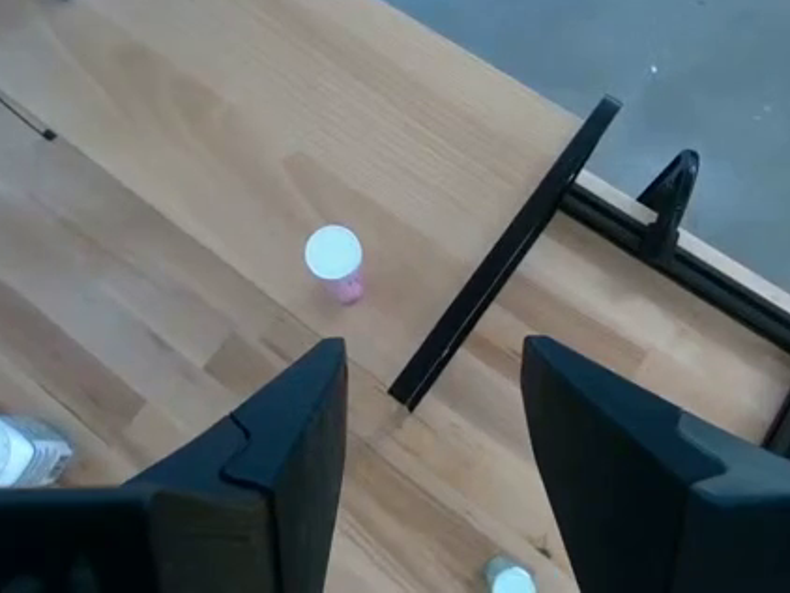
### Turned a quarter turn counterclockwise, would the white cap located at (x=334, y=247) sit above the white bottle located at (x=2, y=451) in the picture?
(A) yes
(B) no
A

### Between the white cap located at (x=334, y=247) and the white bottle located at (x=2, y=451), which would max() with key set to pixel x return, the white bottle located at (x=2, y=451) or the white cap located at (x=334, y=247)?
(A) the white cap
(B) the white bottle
A

